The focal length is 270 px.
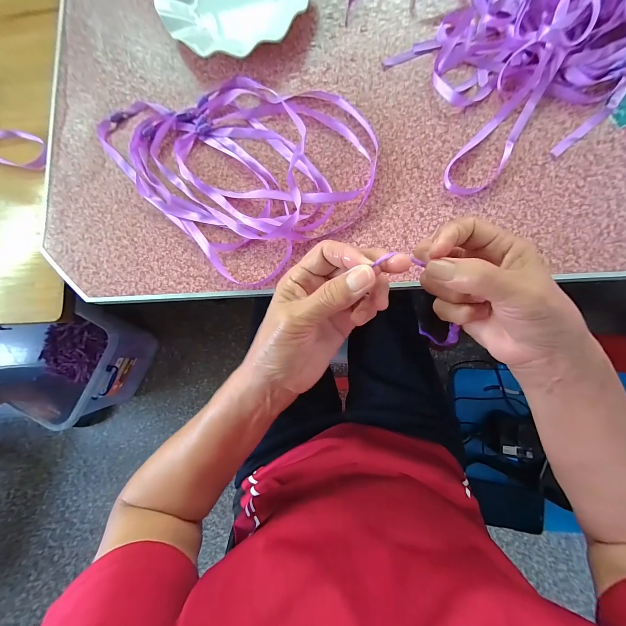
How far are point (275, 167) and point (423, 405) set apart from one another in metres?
0.426

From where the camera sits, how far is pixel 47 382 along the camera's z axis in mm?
1106

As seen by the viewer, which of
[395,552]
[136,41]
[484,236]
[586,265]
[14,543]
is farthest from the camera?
[14,543]

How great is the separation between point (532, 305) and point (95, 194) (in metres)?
0.452

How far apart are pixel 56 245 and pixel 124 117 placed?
17.7cm

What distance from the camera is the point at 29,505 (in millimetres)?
1024

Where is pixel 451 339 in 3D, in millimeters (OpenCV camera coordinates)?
(125, 24, 248)

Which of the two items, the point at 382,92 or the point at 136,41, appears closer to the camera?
the point at 382,92

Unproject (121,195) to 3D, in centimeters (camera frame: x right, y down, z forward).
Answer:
(-22.9, -14.1, 32.9)

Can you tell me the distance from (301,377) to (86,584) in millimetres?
223

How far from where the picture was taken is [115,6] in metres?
0.356

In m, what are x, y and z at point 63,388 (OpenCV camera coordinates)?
(-1.036, 0.315, 1.138)

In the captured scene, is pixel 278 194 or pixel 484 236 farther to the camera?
pixel 278 194

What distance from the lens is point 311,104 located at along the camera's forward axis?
320 mm

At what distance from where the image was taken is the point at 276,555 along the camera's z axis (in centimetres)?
21.0

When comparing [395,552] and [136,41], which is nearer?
[395,552]

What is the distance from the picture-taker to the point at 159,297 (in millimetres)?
315

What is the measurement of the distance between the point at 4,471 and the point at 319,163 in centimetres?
168.0

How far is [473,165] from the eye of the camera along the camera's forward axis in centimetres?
29.7

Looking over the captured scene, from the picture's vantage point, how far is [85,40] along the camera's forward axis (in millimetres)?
354

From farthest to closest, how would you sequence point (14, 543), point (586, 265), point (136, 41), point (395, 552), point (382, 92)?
point (14, 543) → point (136, 41) → point (382, 92) → point (586, 265) → point (395, 552)

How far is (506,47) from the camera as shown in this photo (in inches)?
11.78

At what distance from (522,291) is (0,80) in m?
0.698
